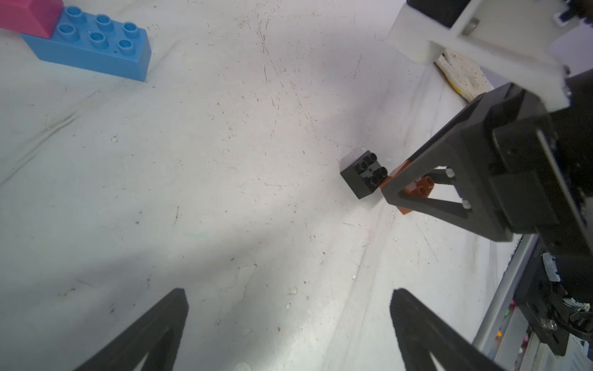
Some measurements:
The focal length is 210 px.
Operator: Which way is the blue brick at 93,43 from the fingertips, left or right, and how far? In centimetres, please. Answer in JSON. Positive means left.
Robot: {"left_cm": 13.3}
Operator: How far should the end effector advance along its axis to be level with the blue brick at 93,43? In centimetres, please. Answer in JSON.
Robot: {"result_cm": 10.2}
